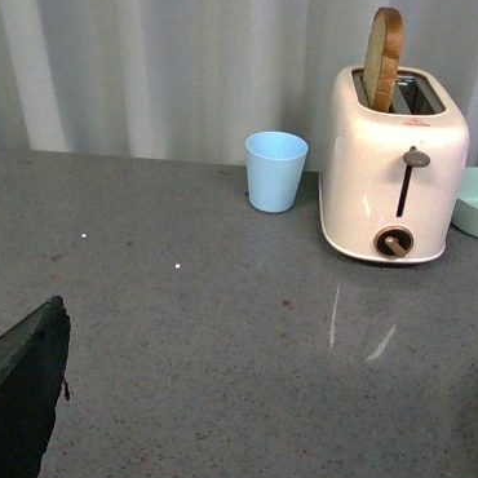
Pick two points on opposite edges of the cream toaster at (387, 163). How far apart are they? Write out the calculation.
Physical span ~ 13.5 cm
Endpoints: (327, 155), (461, 174)
Apparent span = sqrt((461 - 327)**2 + (174 - 155)**2) = 135 px
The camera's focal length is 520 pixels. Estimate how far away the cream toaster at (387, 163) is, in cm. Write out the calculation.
Distance from the camera = focal length * physical span / apparent span = 520 * 13.5 / 135 = 52.0 cm
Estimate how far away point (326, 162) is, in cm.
59.8
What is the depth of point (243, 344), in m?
0.461
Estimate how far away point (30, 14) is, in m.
0.679
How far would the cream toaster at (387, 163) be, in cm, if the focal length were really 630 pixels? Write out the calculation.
Distance from the camera = focal length * physical span / apparent span = 630 * 13.5 / 135 = 63.0 cm
